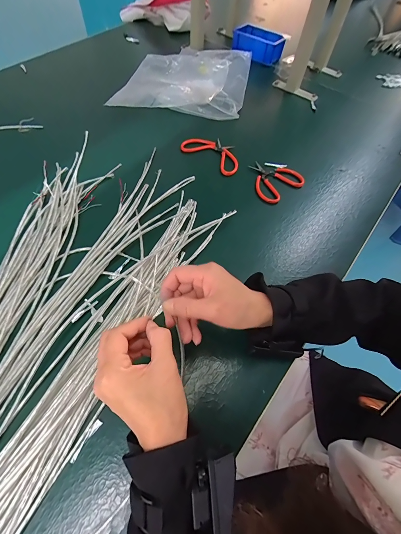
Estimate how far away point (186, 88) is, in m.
0.663
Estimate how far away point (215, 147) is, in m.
0.558
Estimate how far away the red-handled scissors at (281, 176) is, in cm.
53.1
